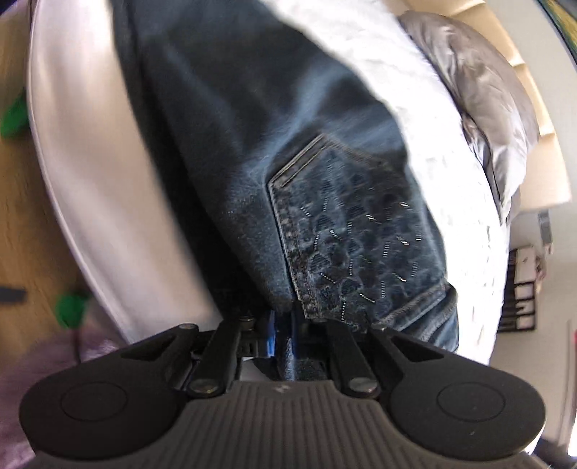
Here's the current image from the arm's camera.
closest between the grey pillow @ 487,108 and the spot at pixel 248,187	The spot at pixel 248,187
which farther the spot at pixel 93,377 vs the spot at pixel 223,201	The spot at pixel 223,201
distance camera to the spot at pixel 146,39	0.168 m
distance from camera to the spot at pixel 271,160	0.195 m
